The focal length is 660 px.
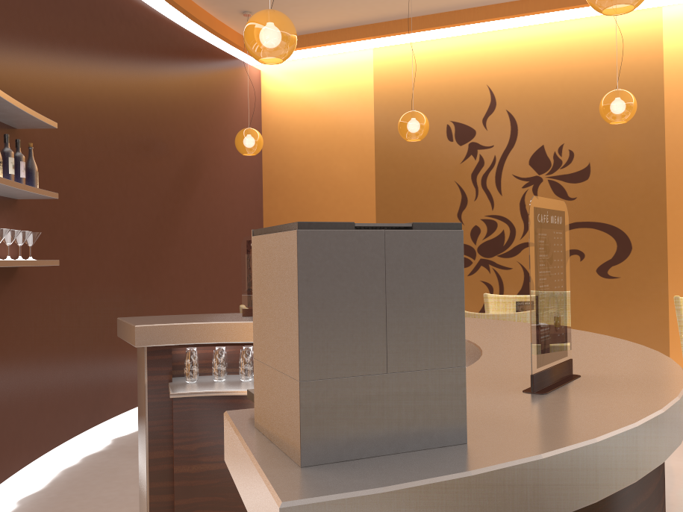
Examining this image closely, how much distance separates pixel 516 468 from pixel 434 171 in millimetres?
6786

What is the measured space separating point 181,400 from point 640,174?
218 inches

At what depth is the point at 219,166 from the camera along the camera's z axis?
7.48 metres

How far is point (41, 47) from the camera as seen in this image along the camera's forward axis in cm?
454

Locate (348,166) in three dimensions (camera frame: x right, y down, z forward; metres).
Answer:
(0.08, -1.07, 7.95)

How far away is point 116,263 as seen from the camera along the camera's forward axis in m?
5.62

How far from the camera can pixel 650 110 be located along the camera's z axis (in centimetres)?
667

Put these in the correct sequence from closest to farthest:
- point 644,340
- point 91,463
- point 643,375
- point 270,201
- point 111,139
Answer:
1. point 643,375
2. point 91,463
3. point 111,139
4. point 644,340
5. point 270,201

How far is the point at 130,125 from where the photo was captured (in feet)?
19.3

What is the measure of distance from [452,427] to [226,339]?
7.31ft

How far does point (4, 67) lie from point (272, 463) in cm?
393

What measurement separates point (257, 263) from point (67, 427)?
433 centimetres

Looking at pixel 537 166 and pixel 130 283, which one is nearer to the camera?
pixel 130 283

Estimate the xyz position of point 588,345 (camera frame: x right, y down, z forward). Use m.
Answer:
(0.78, 0.28, 2.08)

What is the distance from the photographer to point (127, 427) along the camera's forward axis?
5593 mm

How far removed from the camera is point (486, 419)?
45.8 inches

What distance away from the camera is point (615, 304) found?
6.80 m

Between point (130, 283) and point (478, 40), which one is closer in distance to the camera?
point (130, 283)

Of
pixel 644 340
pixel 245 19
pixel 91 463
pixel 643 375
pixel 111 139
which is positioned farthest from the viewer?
pixel 245 19

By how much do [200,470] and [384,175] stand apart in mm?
5345

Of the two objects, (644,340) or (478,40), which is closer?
(644,340)

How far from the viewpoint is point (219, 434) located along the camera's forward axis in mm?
2908

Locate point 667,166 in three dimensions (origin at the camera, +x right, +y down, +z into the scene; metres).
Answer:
(3.27, -0.90, 6.61)
